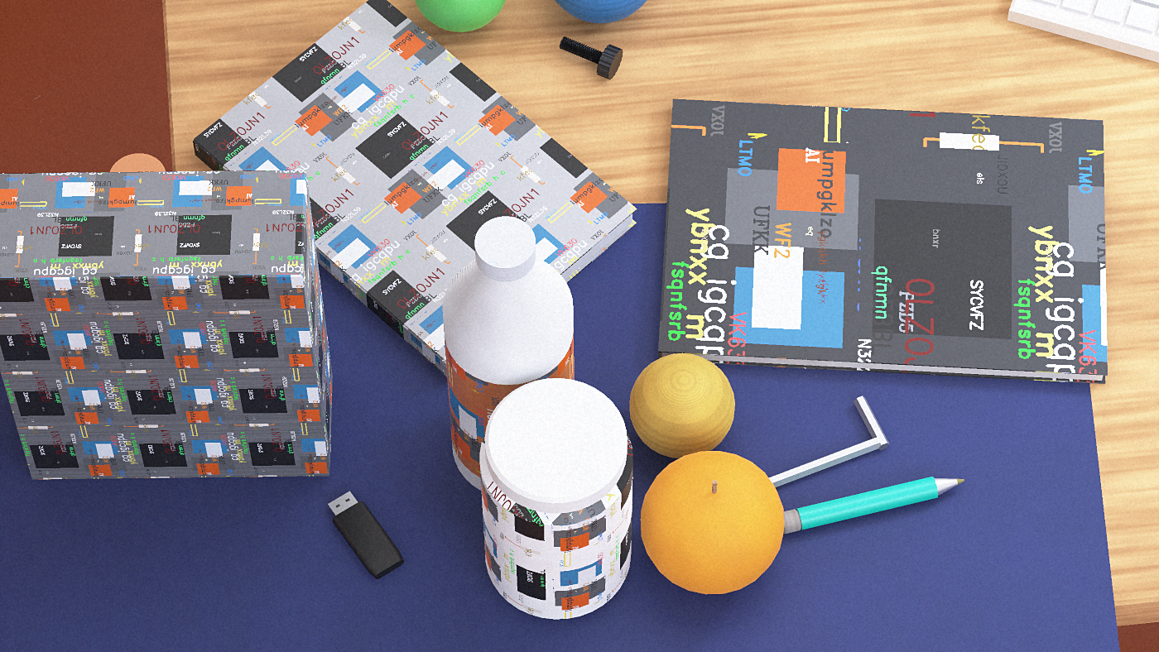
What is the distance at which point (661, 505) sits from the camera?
1.802m

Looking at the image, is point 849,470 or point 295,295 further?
point 849,470

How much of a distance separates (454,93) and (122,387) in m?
0.303

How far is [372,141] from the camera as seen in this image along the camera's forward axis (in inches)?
77.53

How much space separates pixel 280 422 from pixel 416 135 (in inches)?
8.87

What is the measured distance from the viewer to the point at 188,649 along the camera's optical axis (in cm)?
182.6

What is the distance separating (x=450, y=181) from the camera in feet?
6.416

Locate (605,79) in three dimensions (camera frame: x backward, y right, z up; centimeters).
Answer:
(-201.0, 1.5, 14.2)

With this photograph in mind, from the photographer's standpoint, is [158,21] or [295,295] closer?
[295,295]

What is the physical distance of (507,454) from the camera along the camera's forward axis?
5.685 feet

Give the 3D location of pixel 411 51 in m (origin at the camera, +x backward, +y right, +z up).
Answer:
(-2.001, -0.097, 0.158)

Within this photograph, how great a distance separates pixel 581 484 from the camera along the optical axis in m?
1.724

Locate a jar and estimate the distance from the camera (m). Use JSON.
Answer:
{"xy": [556, 498], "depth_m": 1.721}

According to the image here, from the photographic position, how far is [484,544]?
1.827 m

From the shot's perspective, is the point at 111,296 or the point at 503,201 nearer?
the point at 111,296

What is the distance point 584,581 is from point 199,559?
0.213 m

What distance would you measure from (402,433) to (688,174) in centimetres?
22.5

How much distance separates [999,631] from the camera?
1830mm
